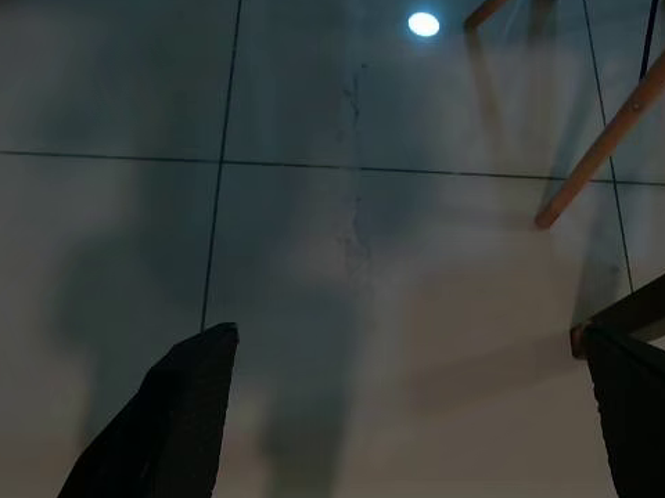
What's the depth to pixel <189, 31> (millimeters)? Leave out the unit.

911

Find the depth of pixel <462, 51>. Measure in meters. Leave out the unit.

0.906

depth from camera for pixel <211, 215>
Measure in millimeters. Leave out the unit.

796

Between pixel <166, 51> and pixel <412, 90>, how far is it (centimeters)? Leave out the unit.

38.7

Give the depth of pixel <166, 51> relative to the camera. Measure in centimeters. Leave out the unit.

89.7

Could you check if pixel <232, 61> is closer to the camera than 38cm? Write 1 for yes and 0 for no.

0

